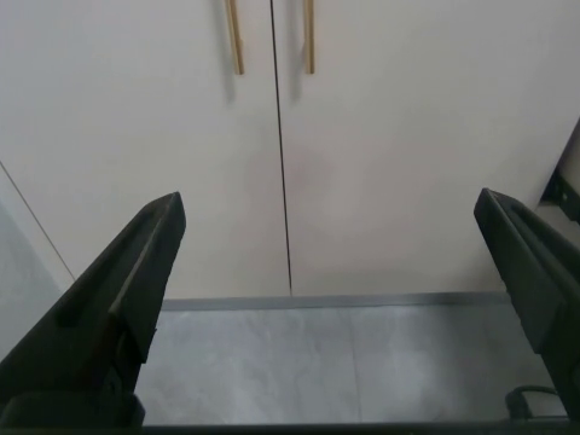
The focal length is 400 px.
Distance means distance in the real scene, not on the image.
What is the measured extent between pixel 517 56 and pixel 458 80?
0.239ft

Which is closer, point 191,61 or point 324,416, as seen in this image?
point 191,61

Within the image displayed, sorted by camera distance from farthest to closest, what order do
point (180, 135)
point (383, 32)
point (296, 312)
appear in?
point (296, 312), point (180, 135), point (383, 32)

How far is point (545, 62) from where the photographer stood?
1.552 ft

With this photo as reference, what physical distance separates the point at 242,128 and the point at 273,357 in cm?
50.1

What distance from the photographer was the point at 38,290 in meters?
0.69

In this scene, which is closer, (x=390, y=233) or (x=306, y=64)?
(x=306, y=64)

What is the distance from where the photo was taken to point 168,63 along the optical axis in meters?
0.47

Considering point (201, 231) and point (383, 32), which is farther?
point (201, 231)

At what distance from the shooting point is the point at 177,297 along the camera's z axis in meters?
0.78

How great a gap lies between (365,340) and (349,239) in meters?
0.28

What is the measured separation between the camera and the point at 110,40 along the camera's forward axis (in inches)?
18.00

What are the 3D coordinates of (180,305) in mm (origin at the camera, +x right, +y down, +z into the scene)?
(-246, 199, 895)

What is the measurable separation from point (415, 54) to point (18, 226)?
0.65 meters

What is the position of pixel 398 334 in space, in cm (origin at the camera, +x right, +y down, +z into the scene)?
(23.6, 25.4, 84.0)

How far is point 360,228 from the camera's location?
0.66m

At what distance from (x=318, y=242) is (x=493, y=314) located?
1.558 feet

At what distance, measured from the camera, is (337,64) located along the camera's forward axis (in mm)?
478

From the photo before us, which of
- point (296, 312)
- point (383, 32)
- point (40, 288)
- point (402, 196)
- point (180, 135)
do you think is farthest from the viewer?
point (296, 312)

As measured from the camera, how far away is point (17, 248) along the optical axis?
64.8 centimetres

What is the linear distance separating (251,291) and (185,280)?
0.13 meters

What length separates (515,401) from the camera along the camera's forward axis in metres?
0.70

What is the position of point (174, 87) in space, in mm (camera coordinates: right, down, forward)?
(-143, -162, 496)
